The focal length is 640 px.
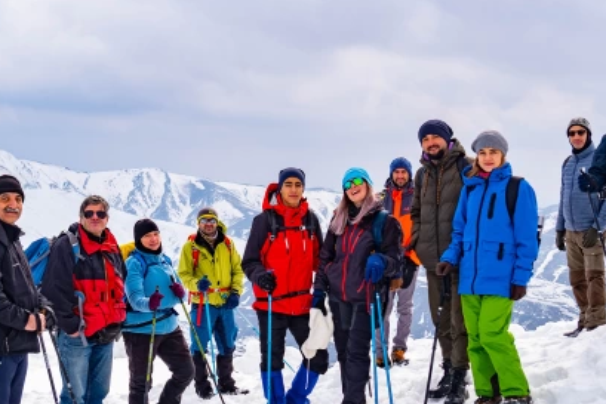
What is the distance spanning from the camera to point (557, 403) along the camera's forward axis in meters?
6.50

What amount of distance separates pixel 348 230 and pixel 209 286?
10.1ft

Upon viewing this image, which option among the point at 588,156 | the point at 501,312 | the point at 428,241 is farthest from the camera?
the point at 588,156

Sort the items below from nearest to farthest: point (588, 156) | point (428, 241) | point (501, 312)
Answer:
point (501, 312), point (428, 241), point (588, 156)

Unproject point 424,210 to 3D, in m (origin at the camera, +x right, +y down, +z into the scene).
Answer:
(1.44, 0.12, 7.81)

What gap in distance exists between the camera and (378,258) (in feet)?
23.0

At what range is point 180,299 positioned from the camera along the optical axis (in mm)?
8238

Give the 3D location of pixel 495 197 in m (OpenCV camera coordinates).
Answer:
(1.97, -0.03, 6.78)

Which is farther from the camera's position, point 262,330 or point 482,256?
point 262,330

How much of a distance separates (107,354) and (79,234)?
1466 millimetres

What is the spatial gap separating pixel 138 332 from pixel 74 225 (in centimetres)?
164

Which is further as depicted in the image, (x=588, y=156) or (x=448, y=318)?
(x=588, y=156)

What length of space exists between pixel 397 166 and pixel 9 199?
637cm

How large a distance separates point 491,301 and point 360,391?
1.77 metres

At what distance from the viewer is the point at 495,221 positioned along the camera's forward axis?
670 centimetres

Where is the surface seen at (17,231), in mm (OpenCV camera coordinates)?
(-2888, 305, 6304)

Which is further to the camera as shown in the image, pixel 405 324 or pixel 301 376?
pixel 405 324

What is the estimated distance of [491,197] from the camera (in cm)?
680

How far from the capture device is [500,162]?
6829 millimetres

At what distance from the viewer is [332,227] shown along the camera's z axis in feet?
24.9

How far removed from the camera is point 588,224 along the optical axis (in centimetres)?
975

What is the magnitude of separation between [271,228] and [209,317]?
9.74ft

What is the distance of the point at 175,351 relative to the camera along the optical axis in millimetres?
8221
